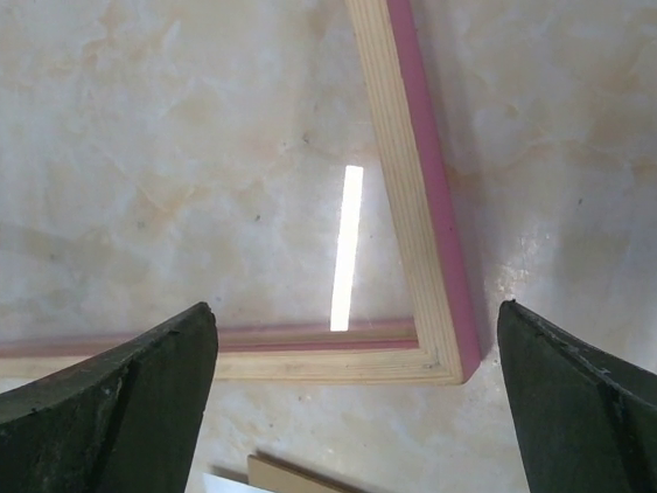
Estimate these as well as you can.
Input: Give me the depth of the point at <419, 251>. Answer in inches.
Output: Approx. 7.0 inches
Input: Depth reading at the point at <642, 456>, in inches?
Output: Approx. 2.7 inches
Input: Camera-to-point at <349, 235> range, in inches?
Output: Approx. 8.5 inches
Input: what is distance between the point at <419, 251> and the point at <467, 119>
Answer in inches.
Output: Approx. 2.0 inches
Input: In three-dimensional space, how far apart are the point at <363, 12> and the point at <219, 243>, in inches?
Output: Approx. 5.4 inches
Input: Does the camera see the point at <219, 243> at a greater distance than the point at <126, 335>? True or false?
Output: False
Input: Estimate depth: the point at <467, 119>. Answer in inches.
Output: Approx. 7.0 inches
